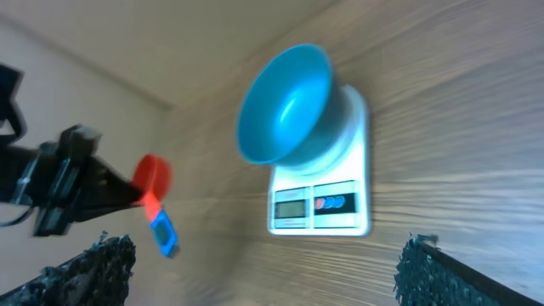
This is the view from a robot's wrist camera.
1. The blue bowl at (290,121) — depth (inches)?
17 in
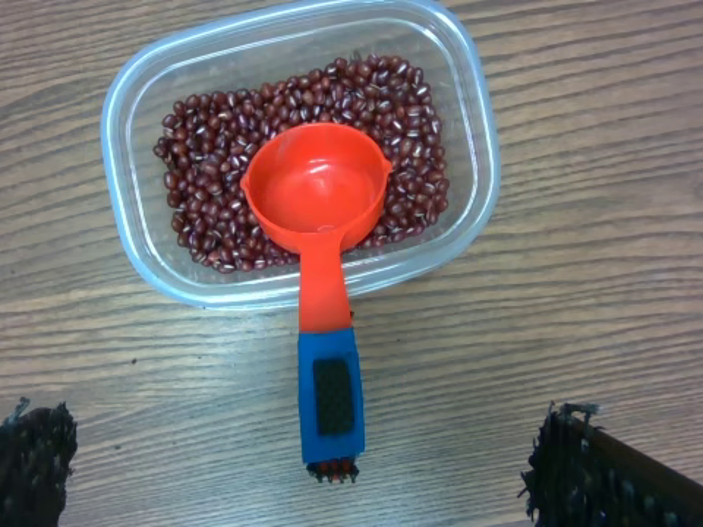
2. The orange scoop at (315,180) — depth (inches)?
9 in
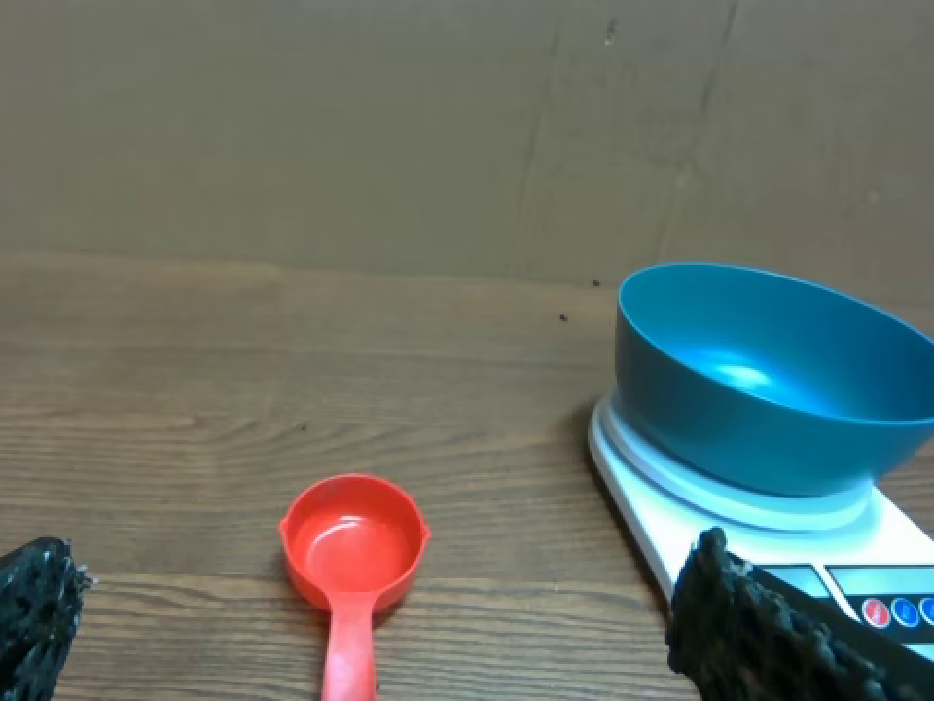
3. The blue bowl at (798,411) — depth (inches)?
11 in
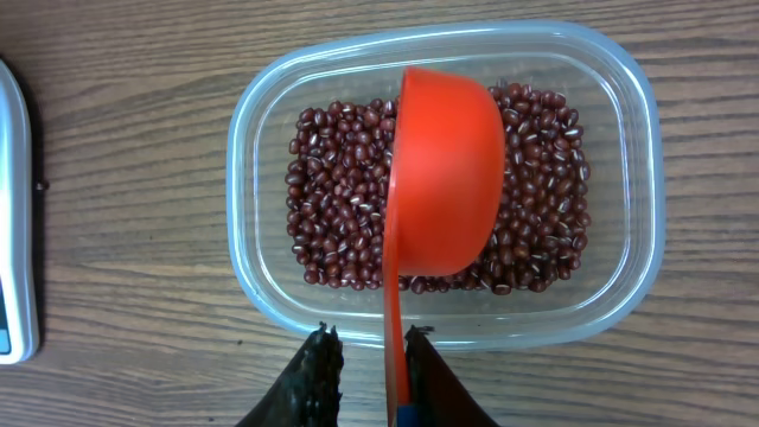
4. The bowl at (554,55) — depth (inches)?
6 in
